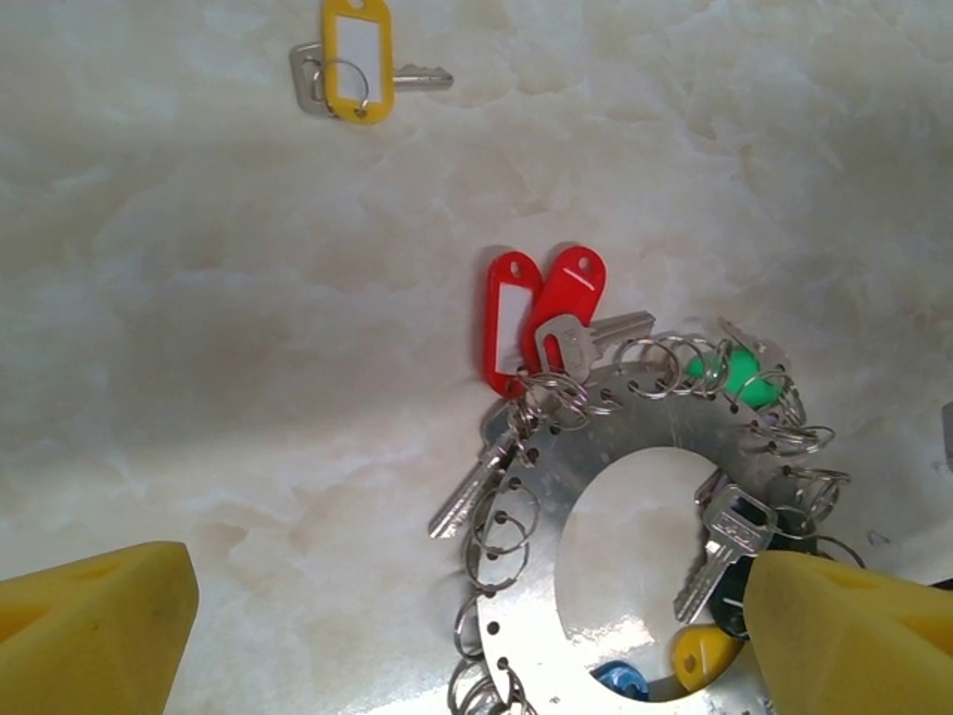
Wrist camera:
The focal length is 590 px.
Q: In the camera on the hand, the yellow tag at column 355, row 57 is how much up or down from the gripper center line? Measure in millimeters.
A: up by 78
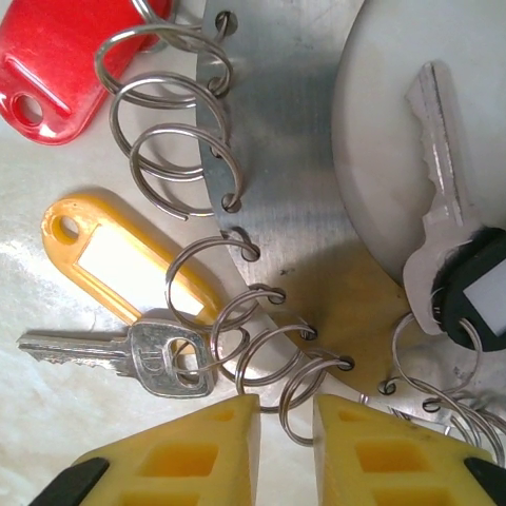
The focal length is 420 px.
Q: In the camera on the hand, the silvery key is how much up or down from the gripper center line? Measure in millimeters.
A: up by 3
